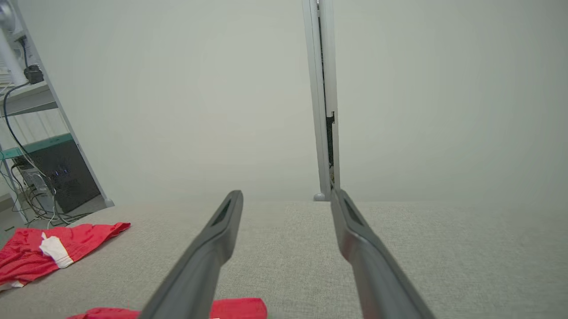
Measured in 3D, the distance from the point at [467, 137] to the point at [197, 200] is 90 cm.
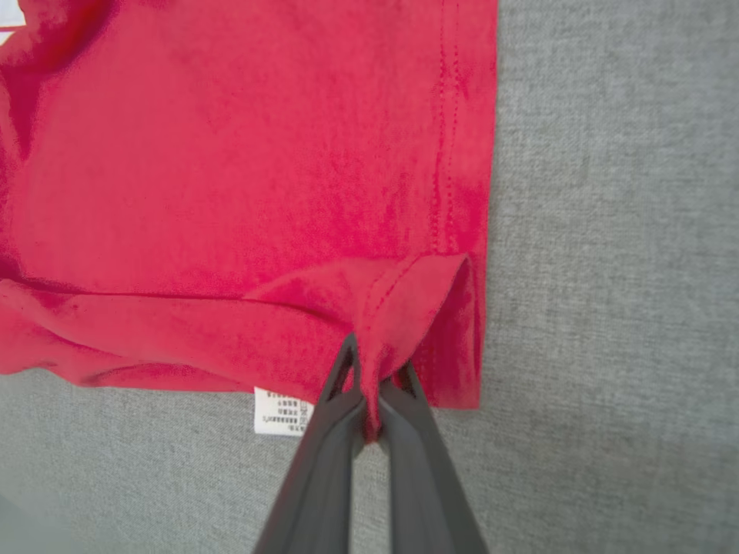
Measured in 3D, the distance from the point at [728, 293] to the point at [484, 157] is 7 cm.
